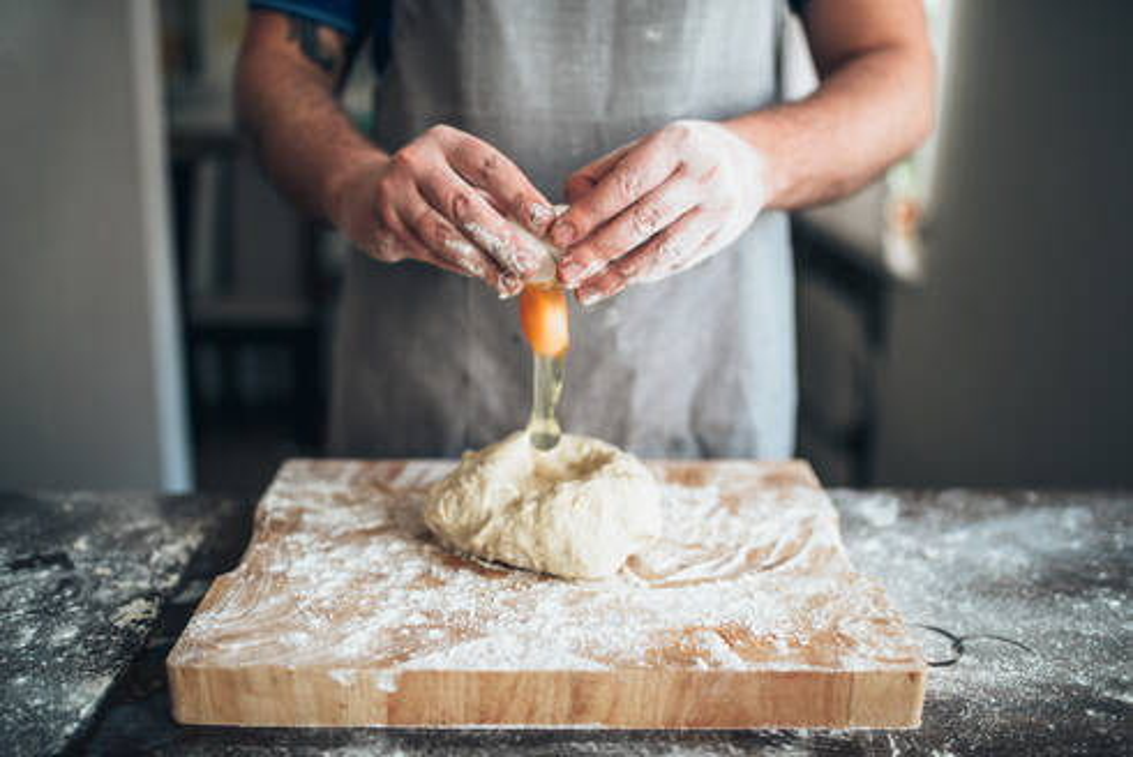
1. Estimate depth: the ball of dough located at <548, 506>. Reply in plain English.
The ball of dough located at <548, 506> sits 93.3 cm from the camera.
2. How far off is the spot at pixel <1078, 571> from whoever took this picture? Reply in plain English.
Along the camera's viewing axis, the spot at pixel <1078, 571> is 97.7 cm out.
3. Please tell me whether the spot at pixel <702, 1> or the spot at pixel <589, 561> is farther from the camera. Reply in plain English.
Checking the spot at pixel <702, 1> against the spot at pixel <589, 561>, the farther from the camera turns out to be the spot at pixel <702, 1>.
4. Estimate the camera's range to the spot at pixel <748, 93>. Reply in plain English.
Seen from the camera, the spot at pixel <748, 93> lies at a depth of 113.5 cm.
